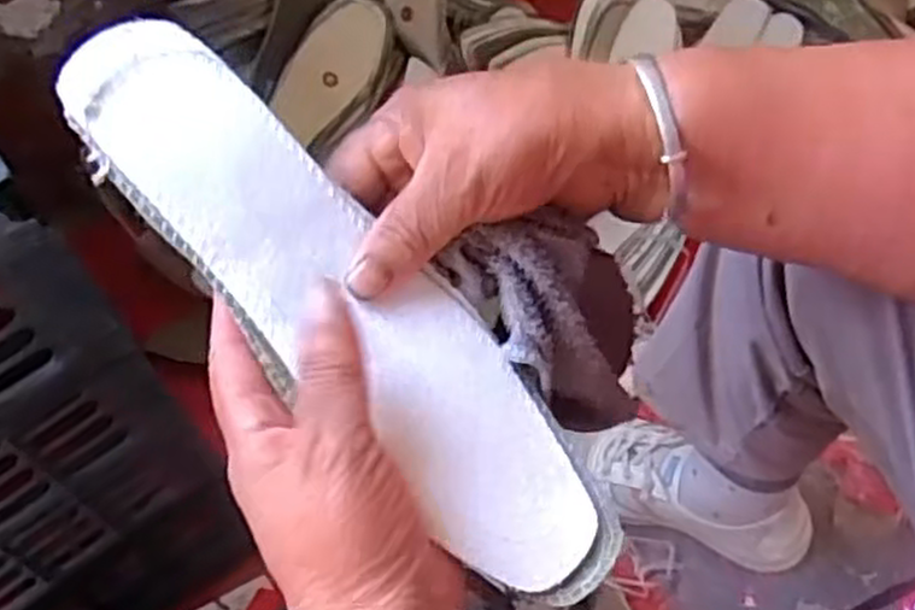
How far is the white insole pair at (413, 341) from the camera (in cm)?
32.9
